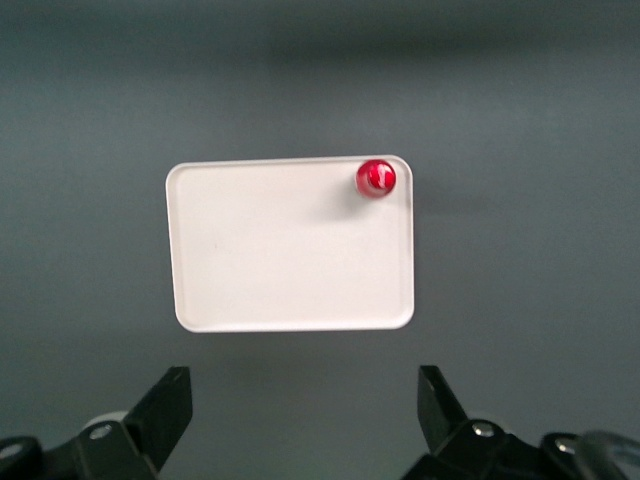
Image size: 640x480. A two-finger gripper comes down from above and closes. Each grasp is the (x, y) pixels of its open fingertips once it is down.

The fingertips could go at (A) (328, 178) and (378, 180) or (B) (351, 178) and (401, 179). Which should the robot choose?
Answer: B

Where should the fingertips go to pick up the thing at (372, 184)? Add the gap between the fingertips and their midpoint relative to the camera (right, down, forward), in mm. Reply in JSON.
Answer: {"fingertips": [[362, 155], [387, 203]], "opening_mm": 72, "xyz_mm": [69, -83, 524]}

